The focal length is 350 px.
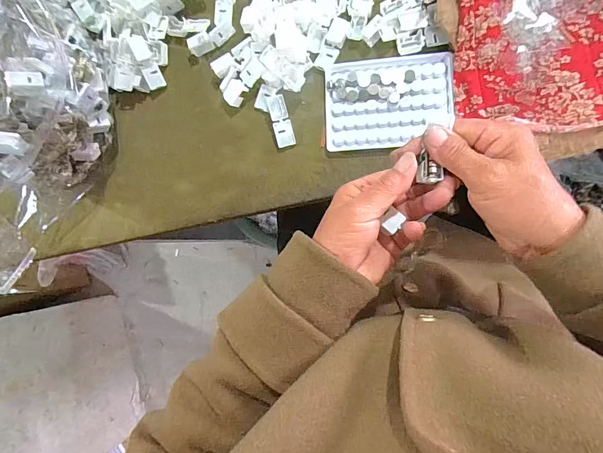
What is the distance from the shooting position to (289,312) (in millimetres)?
256

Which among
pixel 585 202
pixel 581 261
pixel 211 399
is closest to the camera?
pixel 581 261

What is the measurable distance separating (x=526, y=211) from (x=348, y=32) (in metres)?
0.26

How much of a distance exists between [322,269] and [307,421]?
9.8 cm

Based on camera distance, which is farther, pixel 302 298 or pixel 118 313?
pixel 118 313

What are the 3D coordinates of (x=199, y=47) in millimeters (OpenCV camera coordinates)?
(-113, -200, 397)

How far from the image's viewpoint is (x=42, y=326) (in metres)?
0.94

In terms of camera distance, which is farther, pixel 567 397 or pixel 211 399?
pixel 211 399

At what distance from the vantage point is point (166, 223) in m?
0.41

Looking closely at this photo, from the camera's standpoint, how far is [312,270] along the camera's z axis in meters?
0.26

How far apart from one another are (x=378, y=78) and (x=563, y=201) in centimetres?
21.3

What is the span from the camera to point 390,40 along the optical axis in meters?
0.35

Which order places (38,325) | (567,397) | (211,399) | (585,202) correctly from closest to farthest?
(567,397), (211,399), (585,202), (38,325)

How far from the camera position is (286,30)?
0.36 m

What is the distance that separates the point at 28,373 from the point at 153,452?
827 mm

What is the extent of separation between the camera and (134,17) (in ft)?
1.32

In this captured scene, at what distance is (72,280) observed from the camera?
1.11 meters

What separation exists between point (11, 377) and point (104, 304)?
1.109ft

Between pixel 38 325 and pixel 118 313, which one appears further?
pixel 118 313

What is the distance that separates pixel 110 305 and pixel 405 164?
118.7 centimetres

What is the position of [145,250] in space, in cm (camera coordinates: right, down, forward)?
(-50.2, 7.7, 116.4)

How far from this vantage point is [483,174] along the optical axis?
8.96 inches

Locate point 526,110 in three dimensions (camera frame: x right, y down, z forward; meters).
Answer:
(0.211, -0.109, 0.315)
